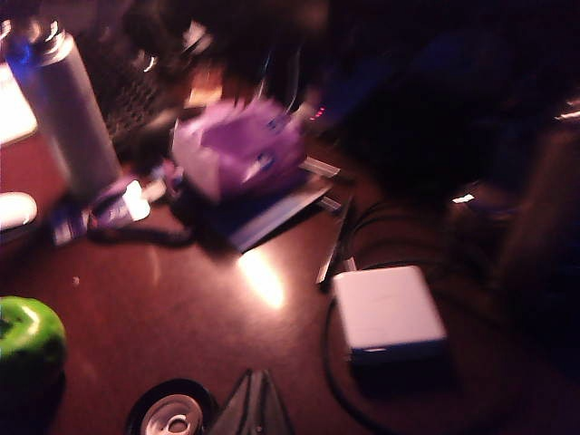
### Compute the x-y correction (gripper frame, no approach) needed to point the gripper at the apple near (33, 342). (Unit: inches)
7.2in to the left; 6.0in down

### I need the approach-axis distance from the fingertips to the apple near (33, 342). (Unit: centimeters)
about 14.1cm

